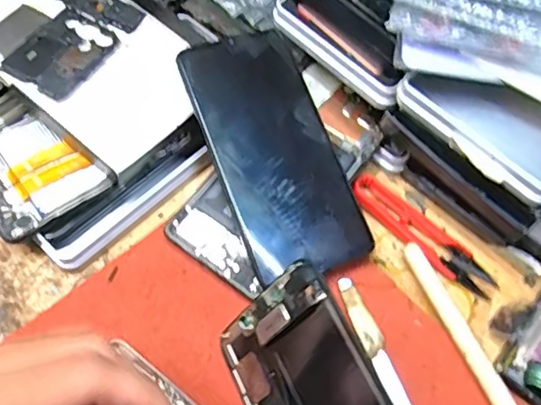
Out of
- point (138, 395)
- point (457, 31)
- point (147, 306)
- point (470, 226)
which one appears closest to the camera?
point (138, 395)

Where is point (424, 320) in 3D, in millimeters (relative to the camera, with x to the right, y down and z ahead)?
(87, 66, 311)

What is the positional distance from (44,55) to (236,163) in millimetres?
145

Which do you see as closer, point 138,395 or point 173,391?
point 138,395

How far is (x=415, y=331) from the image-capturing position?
1.008ft

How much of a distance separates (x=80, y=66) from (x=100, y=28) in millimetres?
36

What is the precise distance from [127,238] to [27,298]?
0.064 meters

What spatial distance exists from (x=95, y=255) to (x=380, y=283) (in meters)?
0.166

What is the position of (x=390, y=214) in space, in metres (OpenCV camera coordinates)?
(0.075, 0.007, 0.342)

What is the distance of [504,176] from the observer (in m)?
0.283

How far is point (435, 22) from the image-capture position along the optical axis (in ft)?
0.907

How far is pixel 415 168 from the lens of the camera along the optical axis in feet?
1.159

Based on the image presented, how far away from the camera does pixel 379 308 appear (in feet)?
1.021

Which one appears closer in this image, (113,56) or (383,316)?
(383,316)

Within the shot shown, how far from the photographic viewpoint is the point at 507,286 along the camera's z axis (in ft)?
1.072

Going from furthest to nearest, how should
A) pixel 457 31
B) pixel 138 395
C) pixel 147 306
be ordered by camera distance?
pixel 147 306
pixel 457 31
pixel 138 395

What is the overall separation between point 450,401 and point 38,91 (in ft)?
0.981

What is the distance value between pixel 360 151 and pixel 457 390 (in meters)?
0.148

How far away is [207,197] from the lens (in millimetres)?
330

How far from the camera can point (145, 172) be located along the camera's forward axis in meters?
0.333

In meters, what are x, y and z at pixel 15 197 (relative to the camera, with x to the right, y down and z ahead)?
(-0.146, -0.003, 0.315)

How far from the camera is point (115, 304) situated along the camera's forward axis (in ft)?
1.003
